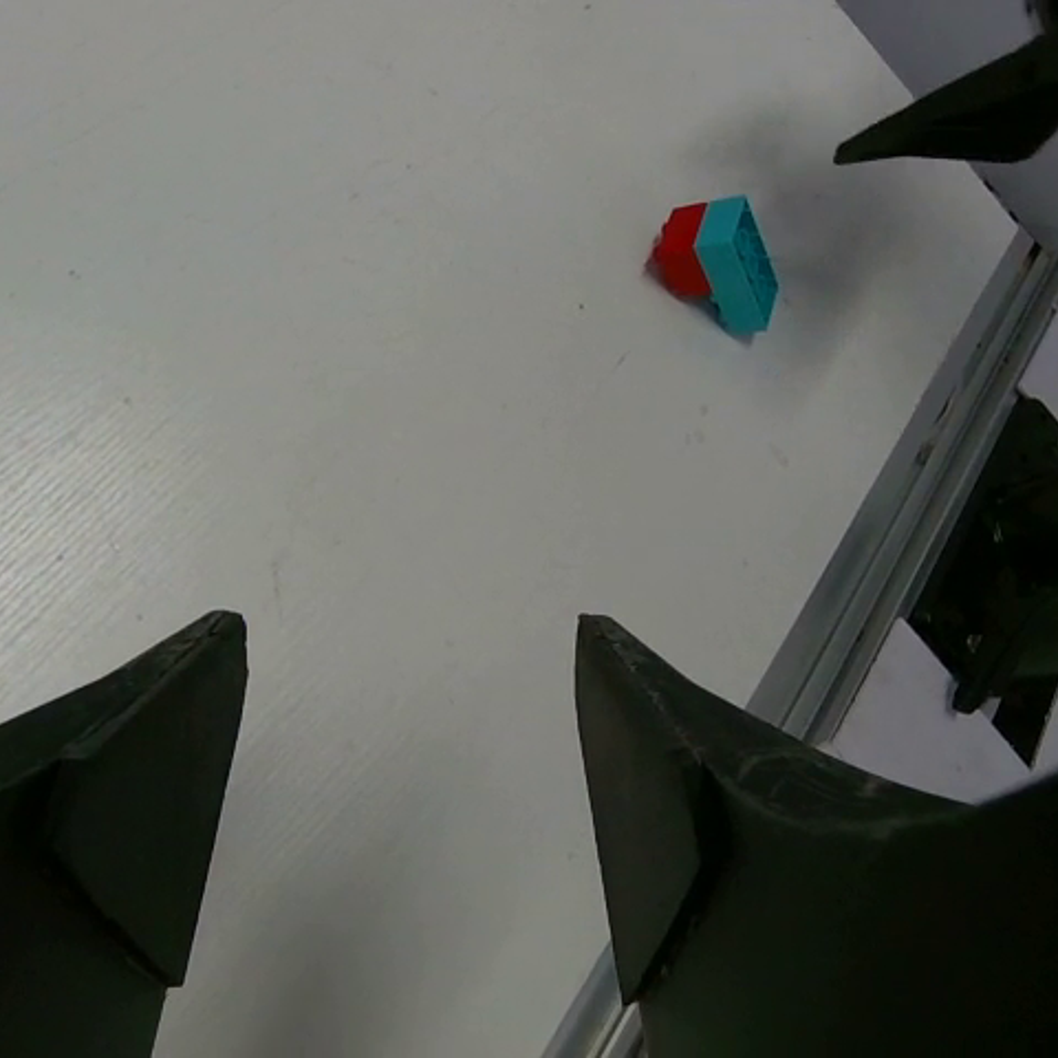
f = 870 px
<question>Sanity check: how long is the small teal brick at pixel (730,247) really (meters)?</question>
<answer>around 0.069 meters</answer>
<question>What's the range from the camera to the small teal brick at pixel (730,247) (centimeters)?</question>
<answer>Somewhere near 41.4 centimeters.</answer>
